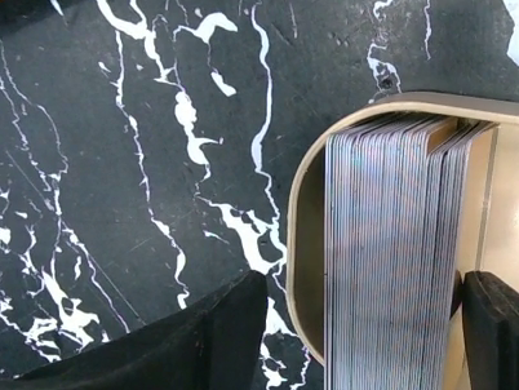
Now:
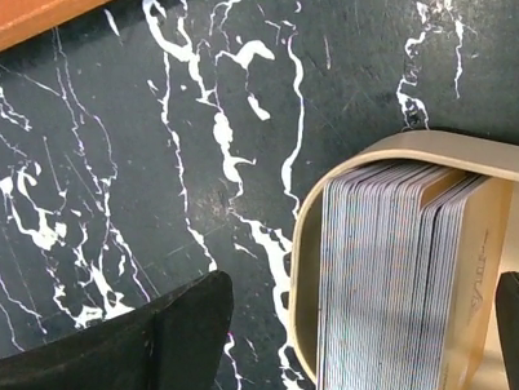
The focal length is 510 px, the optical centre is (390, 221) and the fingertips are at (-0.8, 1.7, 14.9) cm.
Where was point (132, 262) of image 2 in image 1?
[89, 263]
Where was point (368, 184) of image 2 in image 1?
[372, 135]
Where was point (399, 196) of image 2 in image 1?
[405, 144]
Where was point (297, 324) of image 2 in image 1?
[296, 297]
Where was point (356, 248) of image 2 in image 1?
[363, 203]
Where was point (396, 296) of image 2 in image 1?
[405, 249]
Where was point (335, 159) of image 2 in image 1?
[308, 130]
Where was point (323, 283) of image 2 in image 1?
[328, 245]
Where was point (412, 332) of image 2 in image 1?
[423, 285]
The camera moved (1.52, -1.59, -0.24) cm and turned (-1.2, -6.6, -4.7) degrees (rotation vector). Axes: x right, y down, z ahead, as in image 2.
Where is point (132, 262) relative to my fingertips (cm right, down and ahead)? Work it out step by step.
Same point in image 1: (89, 263)
Lens distortion: small
With the camera's turn undone = (89, 263) rotated by (1.2, 6.6, 4.7) degrees = (162, 229)
Parallax in y = 229 - 262 = -33 px
Pixels from centre = 229 - 221 = 8 px
Depth = (focal length * move down - pixels from centre * move ahead) / parallax = (510 * (-1.59) - 8 * (-0.24)) / (-33) = (-810.9 - (-1.92)) / (-33) = -808.98 / (-33) = 24.5 cm
Right of the camera = (x - centre x) * depth / focal length = (132 - 390) * 24.5 / 510 = -12.4 cm
Down from the camera = (y - centre y) * depth / focal length = (262 - 221) * 24.5 / 510 = 2.0 cm
From the fingertips = (right, down, depth) - fingertips = (-12.4, 2.0, 24.5) - (-0.8, 1.7, 14.9) = (-11.6, 0.3, 9.6) cm
Between the fingers? no
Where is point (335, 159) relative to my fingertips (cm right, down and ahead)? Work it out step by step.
Same point in image 1: (308, 130)
Lens distortion: small
With the camera's turn undone = (308, 130) rotated by (1.2, 6.6, 4.7) degrees = (375, 116)
Parallax in y = 116 - 159 = -43 px
Pixels from centre = 116 - 221 = -105 px
Depth = (focal length * move down - pixels from centre * move ahead) / parallax = (510 * (-1.59) - (-105) * (-0.24)) / (-43) = (-810.9 - 25.2) / (-43) = -836.1 / (-43) = 19.4 cm
Right of the camera = (x - centre x) * depth / focal length = (335 - 390) * 19.4 / 510 = -2.1 cm
Down from the camera = (y - centre y) * depth / focal length = (159 - 221) * 19.4 / 510 = -2.4 cm
From the fingertips = (right, down, depth) - fingertips = (-2.1, -2.4, 19.4) - (-0.8, 1.7, 14.9) = (-1.3, -4.1, 4.5) cm
Between the fingers? no
